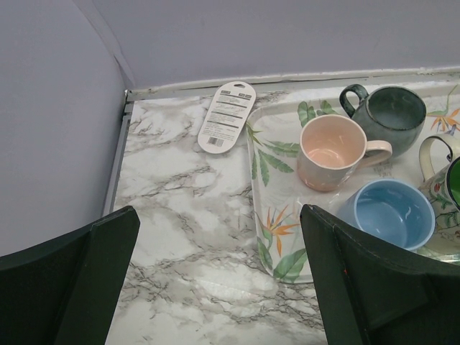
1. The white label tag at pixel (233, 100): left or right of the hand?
right
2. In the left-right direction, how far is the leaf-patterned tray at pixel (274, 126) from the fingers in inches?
right: 3.3in
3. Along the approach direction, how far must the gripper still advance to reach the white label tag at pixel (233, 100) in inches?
about 14.5in
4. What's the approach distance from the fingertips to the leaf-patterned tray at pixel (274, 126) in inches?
about 12.4in
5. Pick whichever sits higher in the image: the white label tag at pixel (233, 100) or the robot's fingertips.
the white label tag at pixel (233, 100)
